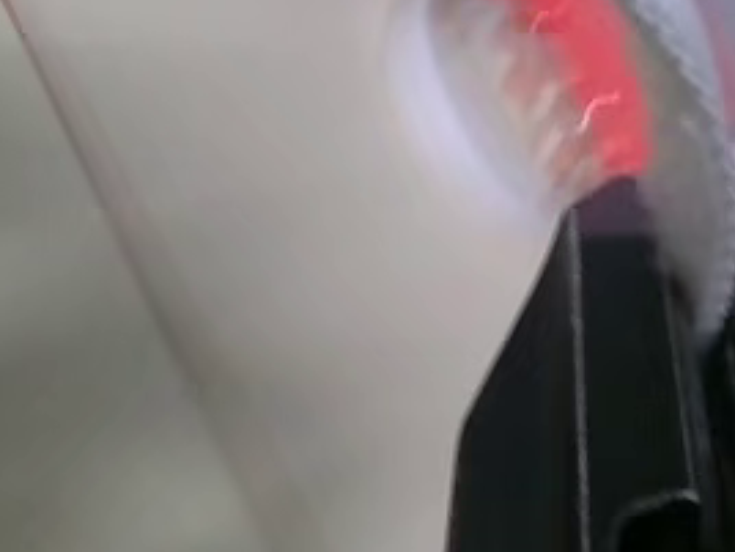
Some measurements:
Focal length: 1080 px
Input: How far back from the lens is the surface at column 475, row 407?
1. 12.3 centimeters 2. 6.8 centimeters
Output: 2
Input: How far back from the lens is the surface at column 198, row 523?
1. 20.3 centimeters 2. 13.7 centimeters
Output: 1
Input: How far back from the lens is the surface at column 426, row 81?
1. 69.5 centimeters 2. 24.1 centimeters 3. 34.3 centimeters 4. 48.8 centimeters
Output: 3
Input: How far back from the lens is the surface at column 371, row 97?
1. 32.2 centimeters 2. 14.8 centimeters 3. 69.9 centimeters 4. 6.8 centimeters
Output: 1
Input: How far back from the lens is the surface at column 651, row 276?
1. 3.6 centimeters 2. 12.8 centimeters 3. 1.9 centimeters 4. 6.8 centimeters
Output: 4
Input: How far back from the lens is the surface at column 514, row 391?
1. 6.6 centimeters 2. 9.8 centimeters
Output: 1
